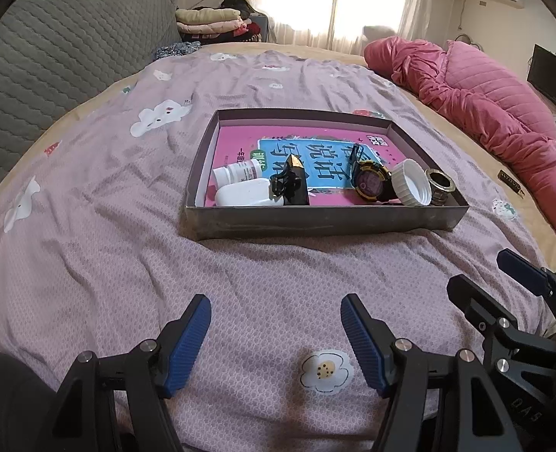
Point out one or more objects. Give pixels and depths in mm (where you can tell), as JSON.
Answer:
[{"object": "black clip", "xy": [293, 187], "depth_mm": 216}, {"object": "grey quilted headboard", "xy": [50, 64]}, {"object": "pink quilt", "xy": [490, 102]}, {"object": "brass ring fitting", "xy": [439, 187]}, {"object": "wristwatch", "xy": [370, 183], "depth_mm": 226}, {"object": "white lid", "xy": [412, 188], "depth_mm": 197}]

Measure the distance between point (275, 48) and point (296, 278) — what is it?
4.841ft

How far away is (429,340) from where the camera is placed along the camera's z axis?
14.6 centimetres

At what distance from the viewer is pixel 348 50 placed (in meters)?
2.171

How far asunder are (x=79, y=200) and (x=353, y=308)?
313 millimetres

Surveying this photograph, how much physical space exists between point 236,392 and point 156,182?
235mm

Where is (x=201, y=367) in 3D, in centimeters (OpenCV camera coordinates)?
(-5.1, 9.3, 13.0)

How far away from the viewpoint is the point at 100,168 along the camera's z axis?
258 mm

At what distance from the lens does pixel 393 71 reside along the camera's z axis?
758mm

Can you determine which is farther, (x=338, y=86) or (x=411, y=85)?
(x=411, y=85)

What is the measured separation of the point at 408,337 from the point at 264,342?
0.364 feet

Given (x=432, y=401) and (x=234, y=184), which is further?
(x=234, y=184)

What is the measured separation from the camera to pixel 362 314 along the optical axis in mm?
94

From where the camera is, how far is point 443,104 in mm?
612

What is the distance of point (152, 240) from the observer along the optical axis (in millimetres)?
188

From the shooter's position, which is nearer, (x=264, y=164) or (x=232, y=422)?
(x=232, y=422)

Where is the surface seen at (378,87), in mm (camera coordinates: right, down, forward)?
(327, -459, 625)

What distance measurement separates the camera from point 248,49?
3.512ft
